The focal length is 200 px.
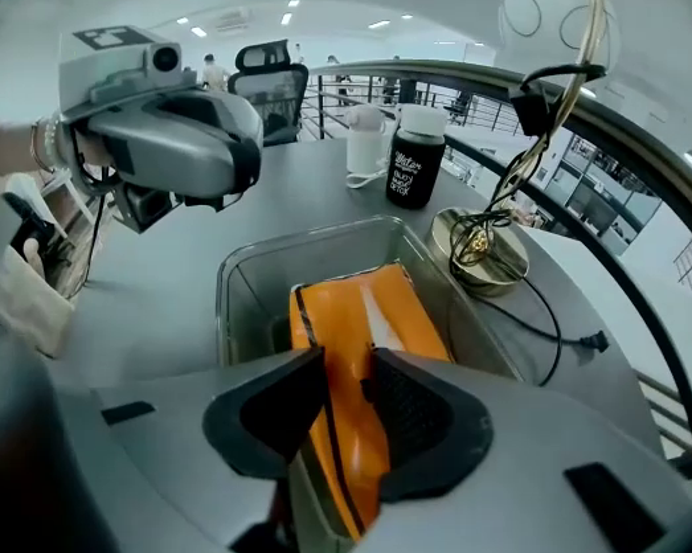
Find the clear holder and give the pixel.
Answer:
(233, 281)

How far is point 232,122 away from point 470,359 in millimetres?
253

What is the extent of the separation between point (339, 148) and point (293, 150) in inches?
5.00

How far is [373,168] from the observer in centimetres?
36.5

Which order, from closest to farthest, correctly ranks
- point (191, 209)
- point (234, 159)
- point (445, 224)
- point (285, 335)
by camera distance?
point (234, 159), point (285, 335), point (445, 224), point (191, 209)

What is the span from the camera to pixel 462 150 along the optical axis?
471 mm

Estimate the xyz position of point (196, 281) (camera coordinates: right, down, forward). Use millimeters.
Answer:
(-186, 9, 217)

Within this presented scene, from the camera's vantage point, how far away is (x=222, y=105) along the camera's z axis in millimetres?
76

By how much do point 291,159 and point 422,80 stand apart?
1.776 feet

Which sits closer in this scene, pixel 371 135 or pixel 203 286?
pixel 203 286

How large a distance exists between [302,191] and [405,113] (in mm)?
216

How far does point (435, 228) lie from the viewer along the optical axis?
0.25m

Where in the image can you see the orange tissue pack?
[356, 307]

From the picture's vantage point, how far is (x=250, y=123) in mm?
73

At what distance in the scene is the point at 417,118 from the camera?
0.21m

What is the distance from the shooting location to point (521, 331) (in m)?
0.18

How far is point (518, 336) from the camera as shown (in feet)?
0.59

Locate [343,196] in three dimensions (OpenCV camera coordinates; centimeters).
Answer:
(-0.5, -14.0, 33.1)
